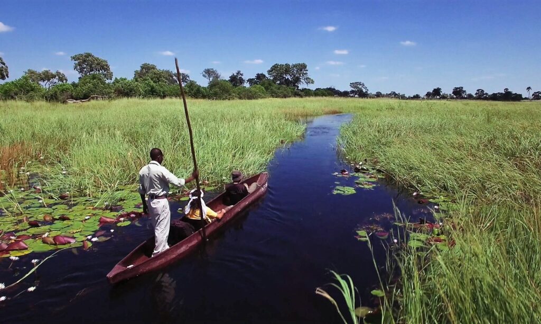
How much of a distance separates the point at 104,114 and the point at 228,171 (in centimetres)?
872

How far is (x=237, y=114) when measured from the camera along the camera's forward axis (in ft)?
58.9

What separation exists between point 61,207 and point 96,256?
2392 mm

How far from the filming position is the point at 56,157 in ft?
31.6

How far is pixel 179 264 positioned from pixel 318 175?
241 inches

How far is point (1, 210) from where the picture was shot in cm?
632

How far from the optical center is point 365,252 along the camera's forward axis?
5031mm

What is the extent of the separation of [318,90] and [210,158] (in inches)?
2791

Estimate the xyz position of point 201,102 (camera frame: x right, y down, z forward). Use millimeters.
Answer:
(-6140, -5253, 26422)

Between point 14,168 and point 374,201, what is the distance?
944 centimetres

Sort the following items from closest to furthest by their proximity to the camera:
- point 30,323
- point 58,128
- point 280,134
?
point 30,323
point 58,128
point 280,134

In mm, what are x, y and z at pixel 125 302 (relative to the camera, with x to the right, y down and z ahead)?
(-1869, 1801, 3854)

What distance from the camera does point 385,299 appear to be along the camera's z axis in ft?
9.20

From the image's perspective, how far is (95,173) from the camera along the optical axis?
7.48m

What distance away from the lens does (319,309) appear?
3.76 m

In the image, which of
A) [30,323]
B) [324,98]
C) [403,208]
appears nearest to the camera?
[30,323]

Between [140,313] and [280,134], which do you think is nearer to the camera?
[140,313]

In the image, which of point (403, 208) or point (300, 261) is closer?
point (300, 261)

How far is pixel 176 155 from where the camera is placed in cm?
874

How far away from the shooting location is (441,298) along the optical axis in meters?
2.85

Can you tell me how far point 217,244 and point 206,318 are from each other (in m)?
1.86

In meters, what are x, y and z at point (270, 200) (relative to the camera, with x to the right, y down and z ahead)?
(-0.01, 0.98, 7.62)

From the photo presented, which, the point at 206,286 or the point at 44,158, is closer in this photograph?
the point at 206,286
